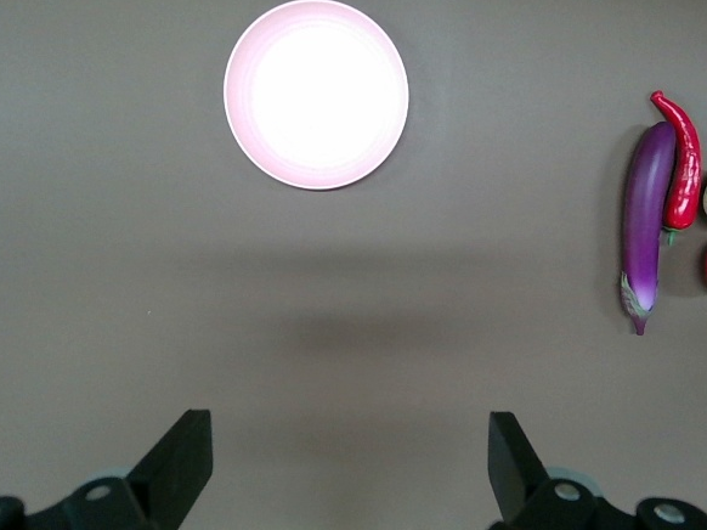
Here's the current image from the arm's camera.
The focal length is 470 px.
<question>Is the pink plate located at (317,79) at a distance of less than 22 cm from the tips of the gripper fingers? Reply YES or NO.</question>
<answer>NO</answer>
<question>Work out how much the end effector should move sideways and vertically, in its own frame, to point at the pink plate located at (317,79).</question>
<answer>left by 6.0 cm, up by 21.0 cm</answer>
